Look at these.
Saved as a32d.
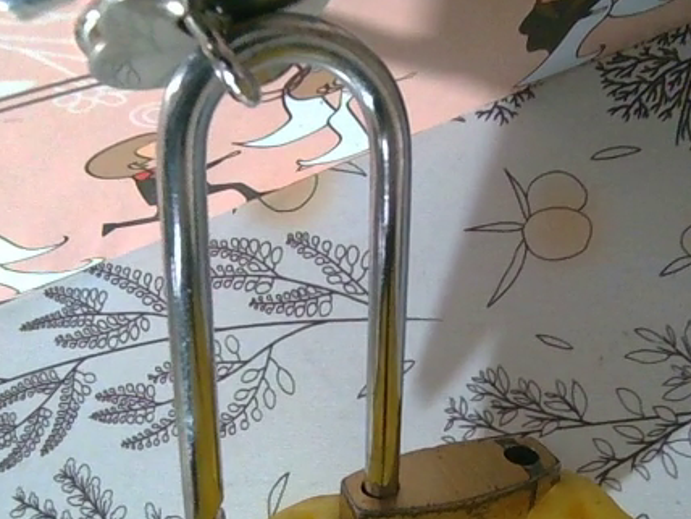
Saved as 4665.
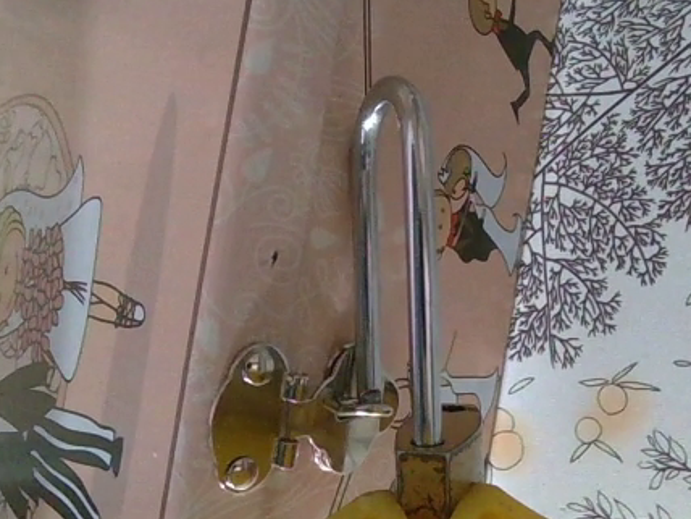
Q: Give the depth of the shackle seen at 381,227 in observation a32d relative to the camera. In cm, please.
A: 7.1 centimeters or so.
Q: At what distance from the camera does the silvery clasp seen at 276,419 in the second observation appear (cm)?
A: Maybe 10.2 centimeters.
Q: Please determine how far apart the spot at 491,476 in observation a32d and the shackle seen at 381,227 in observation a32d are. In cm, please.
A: Approximately 3.9 centimeters.
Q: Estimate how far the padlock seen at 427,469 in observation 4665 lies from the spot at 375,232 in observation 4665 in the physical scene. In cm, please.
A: Approximately 4.1 centimeters.
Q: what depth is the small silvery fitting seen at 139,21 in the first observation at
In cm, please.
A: Its depth is about 5.5 centimeters.
